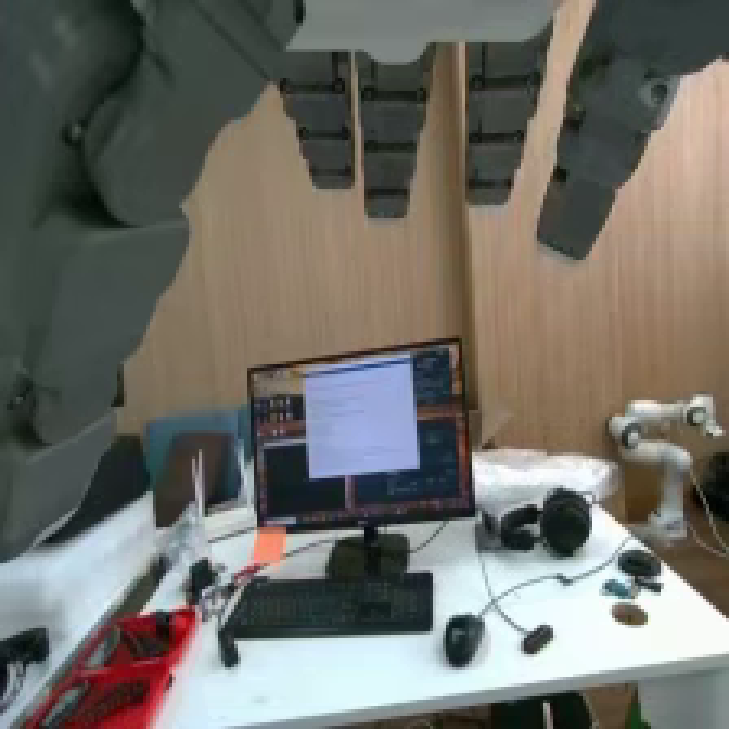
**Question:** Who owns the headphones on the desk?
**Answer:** Can't tell from the photo.

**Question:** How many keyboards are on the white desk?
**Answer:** There is one keyboard on the desk.

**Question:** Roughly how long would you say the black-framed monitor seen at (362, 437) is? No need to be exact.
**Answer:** 0.53 m

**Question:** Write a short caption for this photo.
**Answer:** A cluttered white desk with a computer, beneath a robot hand

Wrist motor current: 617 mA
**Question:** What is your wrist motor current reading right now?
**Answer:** 617 mA

